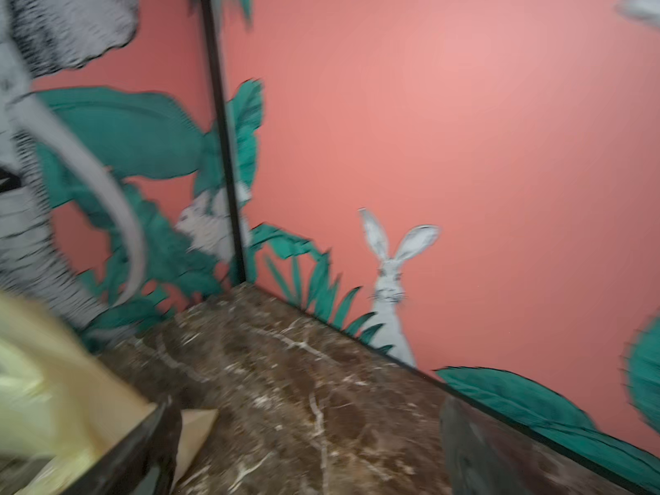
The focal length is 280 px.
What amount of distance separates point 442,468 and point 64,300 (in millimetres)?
811

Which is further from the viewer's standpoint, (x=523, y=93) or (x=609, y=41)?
(x=523, y=93)

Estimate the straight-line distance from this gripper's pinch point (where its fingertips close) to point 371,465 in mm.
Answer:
409

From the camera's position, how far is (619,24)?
1.064 ft

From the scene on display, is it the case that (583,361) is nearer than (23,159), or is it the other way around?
(583,361)

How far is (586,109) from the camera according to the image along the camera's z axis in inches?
13.99

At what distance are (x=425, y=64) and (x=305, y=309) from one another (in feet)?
1.968

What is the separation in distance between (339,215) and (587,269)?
411mm

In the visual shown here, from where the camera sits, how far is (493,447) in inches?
2.90

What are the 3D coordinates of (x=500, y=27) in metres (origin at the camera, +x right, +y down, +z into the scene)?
(0.219, -0.265, 0.383)

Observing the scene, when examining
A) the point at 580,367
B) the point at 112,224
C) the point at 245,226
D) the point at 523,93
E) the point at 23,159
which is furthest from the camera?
the point at 245,226

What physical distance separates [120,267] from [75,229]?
0.410ft

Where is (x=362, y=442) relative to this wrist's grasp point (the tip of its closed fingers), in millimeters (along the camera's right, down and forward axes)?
(57, 239, 349)

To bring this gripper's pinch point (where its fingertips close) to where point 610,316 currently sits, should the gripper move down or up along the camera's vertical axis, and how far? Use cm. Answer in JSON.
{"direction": "down", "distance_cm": 3.2}

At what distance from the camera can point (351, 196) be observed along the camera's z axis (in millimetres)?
600

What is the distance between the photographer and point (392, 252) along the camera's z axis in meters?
0.572

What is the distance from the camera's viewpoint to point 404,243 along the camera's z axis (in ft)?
1.805

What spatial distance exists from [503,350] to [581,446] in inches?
6.35

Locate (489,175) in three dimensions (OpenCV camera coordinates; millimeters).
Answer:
(235, -99, 433)

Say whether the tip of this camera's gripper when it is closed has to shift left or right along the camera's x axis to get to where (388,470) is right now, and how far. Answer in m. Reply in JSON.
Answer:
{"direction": "right", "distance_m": 0.091}

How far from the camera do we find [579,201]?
0.380 meters

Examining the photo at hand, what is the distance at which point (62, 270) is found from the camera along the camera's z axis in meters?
0.572

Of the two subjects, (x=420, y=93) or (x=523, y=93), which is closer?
(x=523, y=93)

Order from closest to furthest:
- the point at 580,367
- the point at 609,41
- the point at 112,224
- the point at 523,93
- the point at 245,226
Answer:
the point at 609,41, the point at 523,93, the point at 580,367, the point at 112,224, the point at 245,226

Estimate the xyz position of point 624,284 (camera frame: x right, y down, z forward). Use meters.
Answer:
(0.365, 0.044, 0.374)

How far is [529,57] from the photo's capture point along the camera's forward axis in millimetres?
374

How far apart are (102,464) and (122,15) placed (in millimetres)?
823
